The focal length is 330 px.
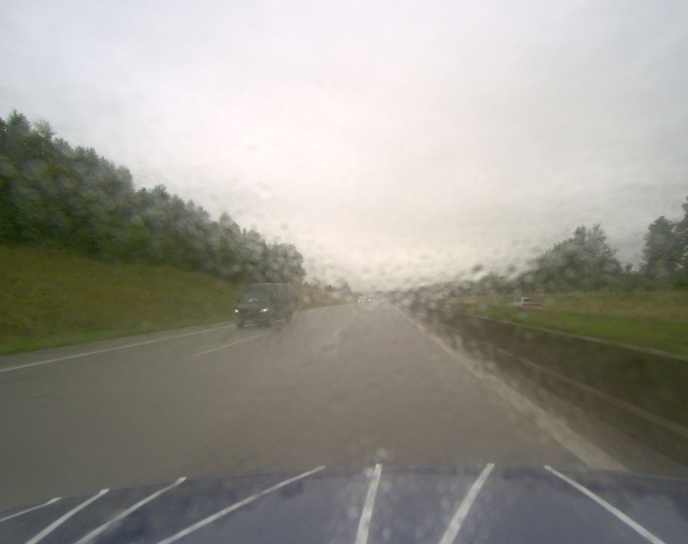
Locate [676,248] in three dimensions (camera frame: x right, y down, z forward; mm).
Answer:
(49954, -3584, 44273)

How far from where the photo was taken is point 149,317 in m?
23.8

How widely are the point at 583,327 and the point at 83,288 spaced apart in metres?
27.6

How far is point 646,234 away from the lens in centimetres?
5121

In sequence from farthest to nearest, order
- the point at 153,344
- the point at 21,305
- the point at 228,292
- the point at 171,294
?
the point at 228,292, the point at 171,294, the point at 21,305, the point at 153,344

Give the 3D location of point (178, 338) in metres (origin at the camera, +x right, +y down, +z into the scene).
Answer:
(-7.44, 3.11, 15.72)

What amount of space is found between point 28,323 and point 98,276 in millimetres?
12606

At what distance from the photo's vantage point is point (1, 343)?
14828 millimetres

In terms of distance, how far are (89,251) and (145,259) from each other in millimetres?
6387

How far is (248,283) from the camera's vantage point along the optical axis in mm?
60128

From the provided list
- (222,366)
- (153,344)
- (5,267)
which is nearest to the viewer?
(222,366)

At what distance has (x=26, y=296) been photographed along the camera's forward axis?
19128mm

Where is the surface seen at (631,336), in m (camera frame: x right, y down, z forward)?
(5.30, 1.19, 5.41)

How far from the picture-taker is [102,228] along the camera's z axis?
34.0 meters

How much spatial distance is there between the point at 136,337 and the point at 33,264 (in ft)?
46.3

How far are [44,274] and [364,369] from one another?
84.7 ft

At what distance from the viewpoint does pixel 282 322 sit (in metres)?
23.7

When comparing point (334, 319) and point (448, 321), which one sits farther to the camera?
point (334, 319)

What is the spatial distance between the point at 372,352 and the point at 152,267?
36.9 metres

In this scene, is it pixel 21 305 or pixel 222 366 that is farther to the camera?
pixel 21 305

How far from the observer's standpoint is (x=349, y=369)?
745 cm

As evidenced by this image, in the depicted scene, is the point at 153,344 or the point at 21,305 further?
the point at 21,305

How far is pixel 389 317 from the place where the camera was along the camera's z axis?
24.7m
